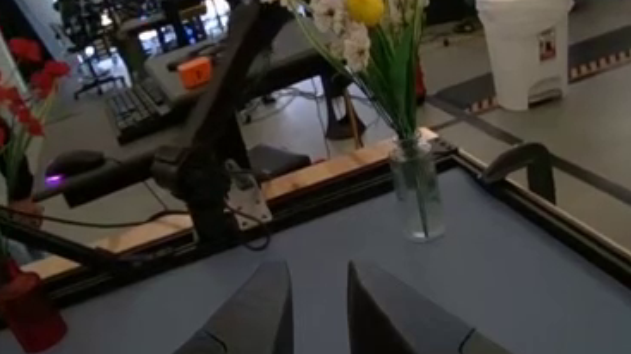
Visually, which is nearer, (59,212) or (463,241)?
(463,241)

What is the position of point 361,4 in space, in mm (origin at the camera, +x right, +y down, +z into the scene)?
(41, -159, 523)

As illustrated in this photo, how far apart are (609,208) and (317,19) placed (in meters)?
2.001

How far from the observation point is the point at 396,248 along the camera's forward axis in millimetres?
696

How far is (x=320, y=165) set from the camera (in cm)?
95.0

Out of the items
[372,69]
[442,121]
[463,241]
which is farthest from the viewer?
[442,121]

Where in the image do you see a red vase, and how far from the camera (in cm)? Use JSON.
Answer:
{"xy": [31, 310], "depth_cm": 65.8}

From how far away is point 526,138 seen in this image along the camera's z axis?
286.4 cm

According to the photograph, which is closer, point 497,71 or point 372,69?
point 372,69

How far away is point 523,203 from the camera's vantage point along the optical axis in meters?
0.699

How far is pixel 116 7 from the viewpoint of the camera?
4.300 m

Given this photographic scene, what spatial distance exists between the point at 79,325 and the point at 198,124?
308 millimetres

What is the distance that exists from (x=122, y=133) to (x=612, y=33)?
12.160ft

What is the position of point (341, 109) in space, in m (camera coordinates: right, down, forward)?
(0.148, -0.412, 3.441)

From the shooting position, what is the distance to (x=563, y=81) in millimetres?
3155

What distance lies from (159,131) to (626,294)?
91.3cm

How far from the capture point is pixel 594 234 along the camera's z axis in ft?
1.994

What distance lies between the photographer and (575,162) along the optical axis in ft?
8.356
